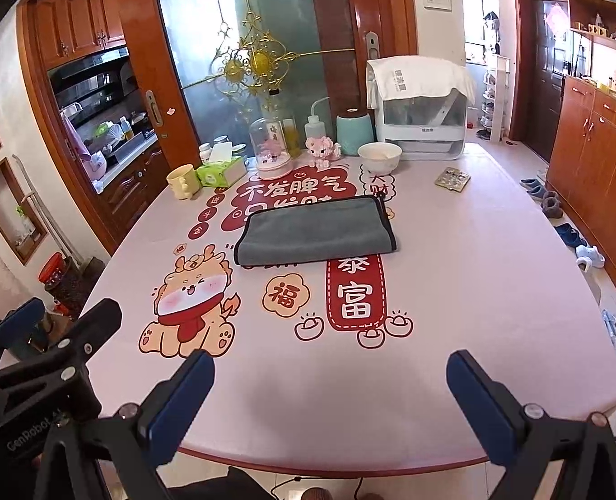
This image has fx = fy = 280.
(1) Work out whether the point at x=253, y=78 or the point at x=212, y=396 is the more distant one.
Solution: The point at x=253, y=78.
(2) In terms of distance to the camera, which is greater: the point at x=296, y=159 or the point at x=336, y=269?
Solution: The point at x=296, y=159.
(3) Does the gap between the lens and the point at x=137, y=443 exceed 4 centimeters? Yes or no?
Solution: Yes.
